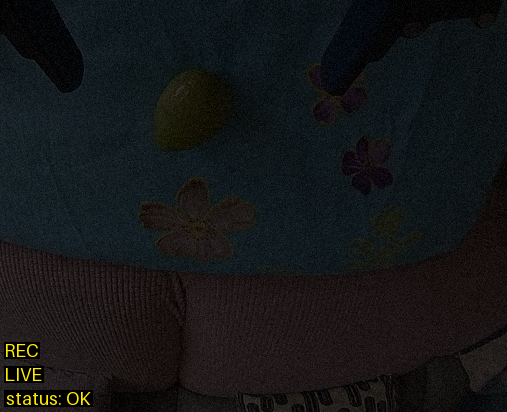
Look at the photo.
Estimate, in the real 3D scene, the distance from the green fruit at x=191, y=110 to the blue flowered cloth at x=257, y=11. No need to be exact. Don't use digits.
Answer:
sixty-seven millimetres
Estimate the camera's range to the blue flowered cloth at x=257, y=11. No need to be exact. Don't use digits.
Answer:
one hundred thirty-eight millimetres
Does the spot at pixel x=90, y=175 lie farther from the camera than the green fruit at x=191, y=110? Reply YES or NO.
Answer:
YES
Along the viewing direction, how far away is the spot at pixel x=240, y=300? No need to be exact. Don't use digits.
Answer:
three hundred thirty-five millimetres
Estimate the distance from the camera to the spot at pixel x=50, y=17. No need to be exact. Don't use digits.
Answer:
sixty-five millimetres
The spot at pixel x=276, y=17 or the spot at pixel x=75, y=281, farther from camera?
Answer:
the spot at pixel x=75, y=281
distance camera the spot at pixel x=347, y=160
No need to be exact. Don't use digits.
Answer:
two hundred two millimetres
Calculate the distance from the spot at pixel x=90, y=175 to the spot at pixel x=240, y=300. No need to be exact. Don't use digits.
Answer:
two hundred twenty millimetres
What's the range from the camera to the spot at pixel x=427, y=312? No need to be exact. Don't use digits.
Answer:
four hundred four millimetres
